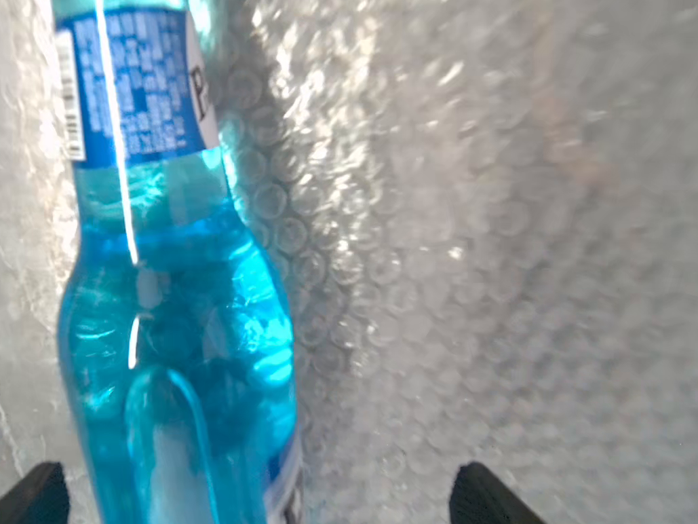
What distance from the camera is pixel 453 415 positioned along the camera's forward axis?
0.162 meters

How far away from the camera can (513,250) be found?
0.486 ft

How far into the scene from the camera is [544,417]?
0.169 metres

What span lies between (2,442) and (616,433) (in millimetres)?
205

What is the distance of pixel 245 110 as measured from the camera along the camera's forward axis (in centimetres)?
12.0

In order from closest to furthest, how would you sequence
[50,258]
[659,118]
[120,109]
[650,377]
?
[120,109] < [50,258] < [659,118] < [650,377]

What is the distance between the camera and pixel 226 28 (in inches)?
4.46

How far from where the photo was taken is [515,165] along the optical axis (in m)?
0.140

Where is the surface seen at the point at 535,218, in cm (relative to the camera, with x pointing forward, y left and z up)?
(14.6, -5.1, 1.2)

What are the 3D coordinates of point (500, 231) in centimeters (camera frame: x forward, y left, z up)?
(14.5, -4.2, 0.9)

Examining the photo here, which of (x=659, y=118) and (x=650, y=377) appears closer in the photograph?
(x=659, y=118)

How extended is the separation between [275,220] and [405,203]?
38mm

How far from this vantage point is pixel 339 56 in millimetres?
121

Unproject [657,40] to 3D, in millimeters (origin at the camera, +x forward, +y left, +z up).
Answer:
(137, -78, 54)

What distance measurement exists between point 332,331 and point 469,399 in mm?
50

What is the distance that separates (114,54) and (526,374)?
5.78 inches

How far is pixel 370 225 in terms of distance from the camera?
0.450ft

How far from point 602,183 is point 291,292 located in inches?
3.64

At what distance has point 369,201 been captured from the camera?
13.5cm

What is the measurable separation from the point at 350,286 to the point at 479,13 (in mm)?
76

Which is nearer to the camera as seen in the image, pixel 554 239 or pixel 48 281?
pixel 48 281

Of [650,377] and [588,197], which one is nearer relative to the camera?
[588,197]

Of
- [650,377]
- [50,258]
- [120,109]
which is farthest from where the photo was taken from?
[650,377]
